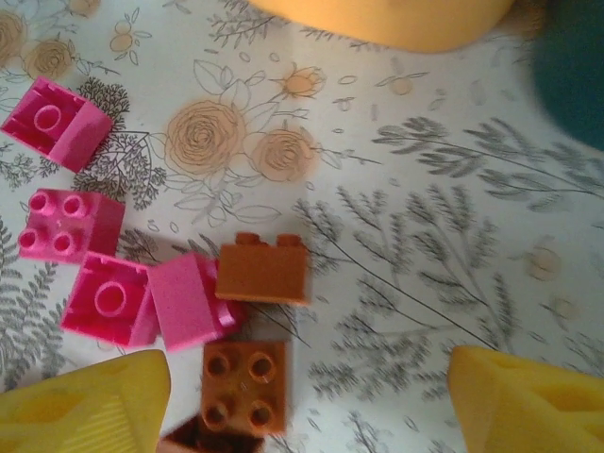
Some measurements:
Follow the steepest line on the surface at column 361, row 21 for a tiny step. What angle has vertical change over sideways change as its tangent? ~80 degrees
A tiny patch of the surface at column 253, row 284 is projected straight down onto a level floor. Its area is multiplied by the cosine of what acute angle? ~2 degrees
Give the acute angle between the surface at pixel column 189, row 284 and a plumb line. ~88 degrees
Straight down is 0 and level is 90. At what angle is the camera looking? ~15 degrees
